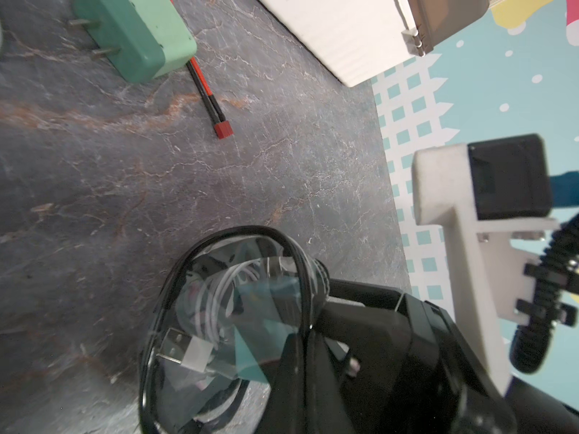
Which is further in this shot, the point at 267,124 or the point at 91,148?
the point at 267,124

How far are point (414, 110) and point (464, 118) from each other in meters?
0.113

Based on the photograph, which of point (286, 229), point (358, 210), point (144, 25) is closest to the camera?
point (144, 25)

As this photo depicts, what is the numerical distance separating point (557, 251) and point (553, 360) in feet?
1.824

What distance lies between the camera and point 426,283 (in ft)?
1.845

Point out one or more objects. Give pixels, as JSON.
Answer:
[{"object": "clear pouch", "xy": [222, 330]}]

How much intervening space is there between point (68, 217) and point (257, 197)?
124mm

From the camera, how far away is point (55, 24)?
0.127 meters

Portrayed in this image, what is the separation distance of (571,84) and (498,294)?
594mm

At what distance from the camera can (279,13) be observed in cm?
28.0

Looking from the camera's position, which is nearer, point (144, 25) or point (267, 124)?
point (144, 25)

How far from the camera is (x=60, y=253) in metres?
0.115

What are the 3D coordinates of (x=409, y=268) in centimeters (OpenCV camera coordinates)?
(29.6, 11.7, 58.6)

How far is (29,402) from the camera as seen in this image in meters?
0.101

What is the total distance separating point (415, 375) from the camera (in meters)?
0.078

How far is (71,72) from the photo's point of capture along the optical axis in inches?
5.07

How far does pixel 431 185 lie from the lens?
9.9 cm

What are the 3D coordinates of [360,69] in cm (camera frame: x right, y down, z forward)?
(11.7, -22.5, 38.4)
